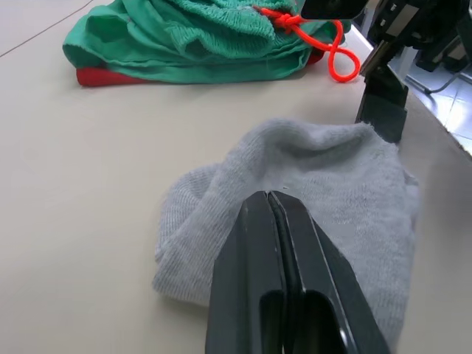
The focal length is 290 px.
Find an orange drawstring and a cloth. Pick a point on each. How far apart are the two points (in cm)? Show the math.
Orange drawstring: pixel (290, 22), depth ≈ 25.7 cm
Cloth: pixel (171, 40), depth ≈ 24.8 cm
Offset across the image ≈ 10.7 cm
Depth offset = 25.7 - 24.8 = 0.9 cm
Straight-line distance = √(offset across the image² + depth offset²) = √(10.7² + 0.9²) = 10.7 cm
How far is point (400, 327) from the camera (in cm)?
7.8
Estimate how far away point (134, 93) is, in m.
0.258
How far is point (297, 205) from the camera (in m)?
0.079
